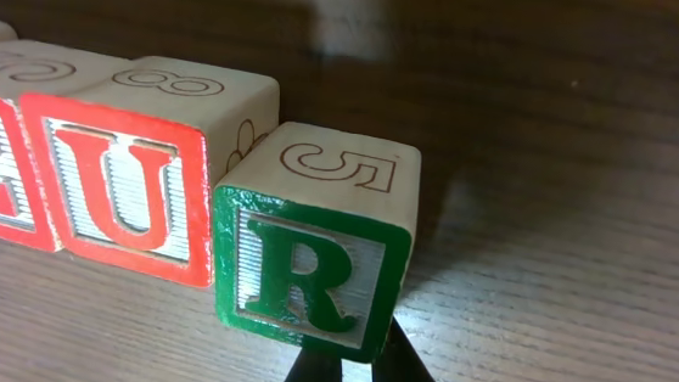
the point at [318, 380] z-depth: 6 centimeters
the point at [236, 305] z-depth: 6 centimeters
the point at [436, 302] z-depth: 10 centimeters
